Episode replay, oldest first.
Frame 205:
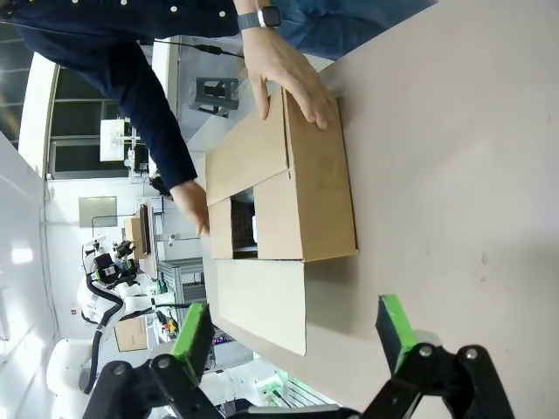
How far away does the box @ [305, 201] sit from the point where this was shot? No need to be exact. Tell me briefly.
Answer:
Approximately 0.40 m.
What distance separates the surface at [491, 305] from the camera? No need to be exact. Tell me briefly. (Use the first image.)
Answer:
0.27 m or so.
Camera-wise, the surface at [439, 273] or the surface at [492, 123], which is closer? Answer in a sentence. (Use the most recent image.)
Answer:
The surface at [492, 123] sits closer.
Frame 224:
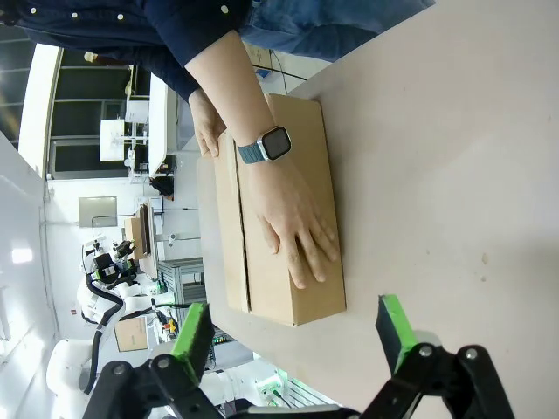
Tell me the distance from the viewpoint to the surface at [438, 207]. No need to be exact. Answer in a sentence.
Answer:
It's roughly 0.32 m from the lens.
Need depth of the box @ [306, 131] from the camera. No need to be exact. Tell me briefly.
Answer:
About 0.45 m from the camera.
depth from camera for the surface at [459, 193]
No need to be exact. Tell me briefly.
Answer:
Somewhere near 0.30 m.
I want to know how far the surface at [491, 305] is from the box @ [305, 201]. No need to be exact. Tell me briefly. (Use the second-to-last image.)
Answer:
Roughly 0.25 m in a straight line.
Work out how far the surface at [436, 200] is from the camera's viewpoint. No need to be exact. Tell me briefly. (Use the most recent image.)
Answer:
0.32 m from the camera.
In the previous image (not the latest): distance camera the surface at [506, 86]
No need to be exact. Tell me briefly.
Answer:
Approximately 0.23 m.
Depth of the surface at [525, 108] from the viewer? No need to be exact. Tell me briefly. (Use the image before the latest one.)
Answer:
Roughly 0.22 m.
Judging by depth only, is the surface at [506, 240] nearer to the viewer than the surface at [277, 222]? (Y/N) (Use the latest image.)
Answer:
Y
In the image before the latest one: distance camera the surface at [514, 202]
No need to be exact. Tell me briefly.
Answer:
Depth: 0.24 m.
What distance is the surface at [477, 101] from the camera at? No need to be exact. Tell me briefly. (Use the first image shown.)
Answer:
About 0.27 m.
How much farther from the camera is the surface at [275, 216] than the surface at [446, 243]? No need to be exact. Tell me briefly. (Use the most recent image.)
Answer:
Roughly 0.08 m farther from the camera.
